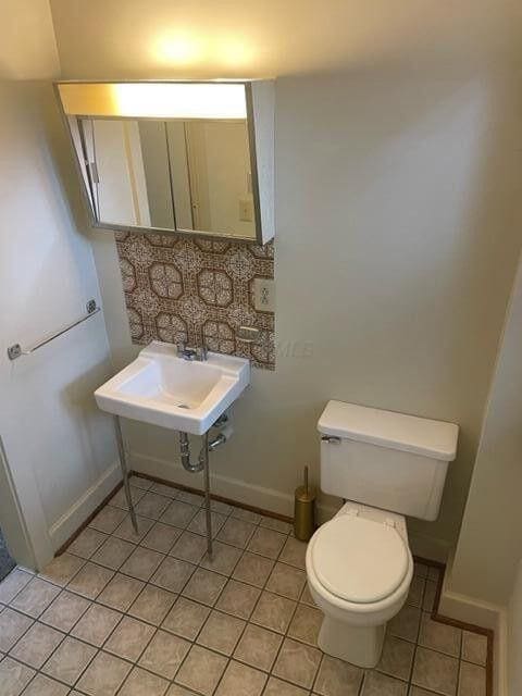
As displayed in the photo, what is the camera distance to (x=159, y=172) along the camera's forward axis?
1.88 m

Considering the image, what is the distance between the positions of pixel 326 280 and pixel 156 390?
35.8 inches

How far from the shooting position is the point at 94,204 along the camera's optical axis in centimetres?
199

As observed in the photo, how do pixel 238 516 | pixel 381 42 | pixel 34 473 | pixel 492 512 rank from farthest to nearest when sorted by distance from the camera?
pixel 238 516
pixel 34 473
pixel 492 512
pixel 381 42

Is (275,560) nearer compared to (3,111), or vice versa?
(3,111)

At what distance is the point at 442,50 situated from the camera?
4.81 feet

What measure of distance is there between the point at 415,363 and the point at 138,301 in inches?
46.5

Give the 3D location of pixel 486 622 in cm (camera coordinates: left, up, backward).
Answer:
(-85, -104, -198)

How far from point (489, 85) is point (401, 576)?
1520mm

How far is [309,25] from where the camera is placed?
157 cm

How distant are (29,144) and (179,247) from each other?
2.08 feet

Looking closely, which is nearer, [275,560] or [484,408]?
[484,408]

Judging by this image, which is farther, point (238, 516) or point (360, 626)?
point (238, 516)

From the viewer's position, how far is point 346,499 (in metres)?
2.10

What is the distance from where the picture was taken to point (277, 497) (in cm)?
248

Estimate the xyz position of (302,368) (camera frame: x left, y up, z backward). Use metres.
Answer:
(-0.17, -0.08, -2.12)

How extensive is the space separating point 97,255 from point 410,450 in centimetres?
150

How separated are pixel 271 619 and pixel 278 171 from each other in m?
1.70

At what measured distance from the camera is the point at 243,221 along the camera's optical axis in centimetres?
181

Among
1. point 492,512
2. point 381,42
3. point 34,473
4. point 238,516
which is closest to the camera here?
point 381,42

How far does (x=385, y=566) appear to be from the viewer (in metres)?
1.76

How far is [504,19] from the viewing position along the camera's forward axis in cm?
138

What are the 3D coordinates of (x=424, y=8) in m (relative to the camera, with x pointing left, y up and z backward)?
(-0.45, 0.93, -1.44)
